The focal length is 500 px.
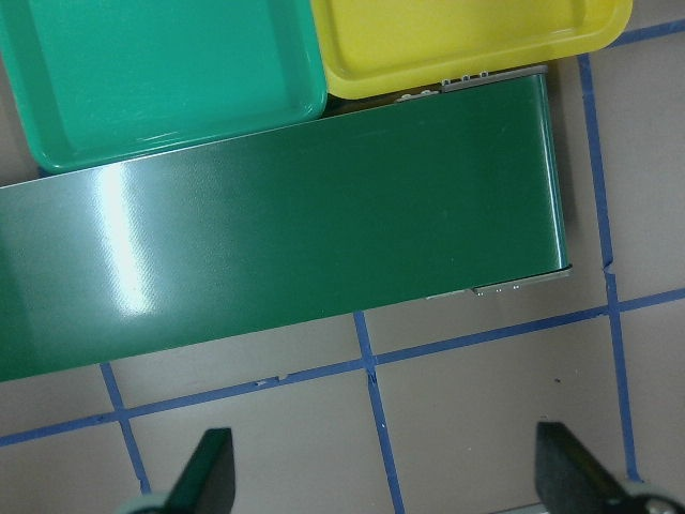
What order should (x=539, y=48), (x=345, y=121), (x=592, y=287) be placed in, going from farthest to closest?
(x=592, y=287)
(x=539, y=48)
(x=345, y=121)

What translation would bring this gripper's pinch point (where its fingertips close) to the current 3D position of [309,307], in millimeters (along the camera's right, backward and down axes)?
(-39, -232, -19)

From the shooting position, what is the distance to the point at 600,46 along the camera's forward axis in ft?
1.315

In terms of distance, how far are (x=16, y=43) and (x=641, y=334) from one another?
61.5cm

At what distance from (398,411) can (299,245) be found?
0.213 meters

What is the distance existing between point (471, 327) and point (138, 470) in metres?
0.361

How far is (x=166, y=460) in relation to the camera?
0.497 meters

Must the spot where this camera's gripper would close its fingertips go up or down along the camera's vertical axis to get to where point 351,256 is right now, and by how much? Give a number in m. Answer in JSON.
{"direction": "up", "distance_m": 0.060}

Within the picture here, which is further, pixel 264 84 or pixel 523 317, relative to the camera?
pixel 523 317

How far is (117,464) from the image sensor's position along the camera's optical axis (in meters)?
0.497

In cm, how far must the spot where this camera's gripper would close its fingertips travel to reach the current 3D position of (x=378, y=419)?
34.7

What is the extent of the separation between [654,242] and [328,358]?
0.326 m

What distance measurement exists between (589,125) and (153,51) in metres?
0.385

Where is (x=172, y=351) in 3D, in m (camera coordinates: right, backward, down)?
(-0.163, -0.475, 0.089)

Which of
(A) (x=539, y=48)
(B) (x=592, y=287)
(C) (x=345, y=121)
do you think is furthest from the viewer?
(B) (x=592, y=287)

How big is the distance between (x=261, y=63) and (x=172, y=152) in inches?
4.53

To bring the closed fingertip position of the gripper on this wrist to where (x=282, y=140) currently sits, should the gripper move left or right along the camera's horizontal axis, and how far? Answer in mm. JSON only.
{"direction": "left", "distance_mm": 59}

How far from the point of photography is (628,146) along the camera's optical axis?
446 millimetres

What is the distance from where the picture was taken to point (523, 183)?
38.1cm

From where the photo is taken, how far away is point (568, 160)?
1.463ft

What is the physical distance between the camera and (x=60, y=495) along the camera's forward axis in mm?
503

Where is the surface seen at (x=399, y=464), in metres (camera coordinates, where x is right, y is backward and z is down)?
(0.057, -0.503, 0.208)

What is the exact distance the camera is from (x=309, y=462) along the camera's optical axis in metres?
0.501

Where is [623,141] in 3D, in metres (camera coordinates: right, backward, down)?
(0.251, -0.445, -0.105)

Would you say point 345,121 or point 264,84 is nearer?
point 345,121

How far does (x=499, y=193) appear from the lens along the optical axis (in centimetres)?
38.1
